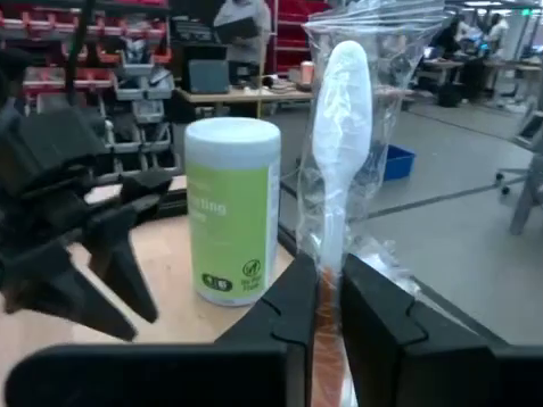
What is the direct line distance between the surface at (11, 306) and the surface at (467, 198)? Answer in a sentence.
=> The actual distance between the surface at (11, 306) and the surface at (467, 198) is close to 10.5 ft.
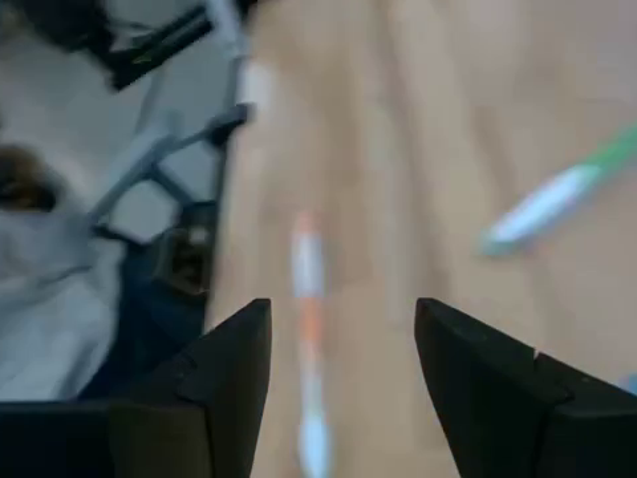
What is the direct line distance between the surface at (516, 327) and the surface at (190, 428)? Answer in a sentence.
=> The actual distance between the surface at (516, 327) and the surface at (190, 428) is close to 0.7 ft.
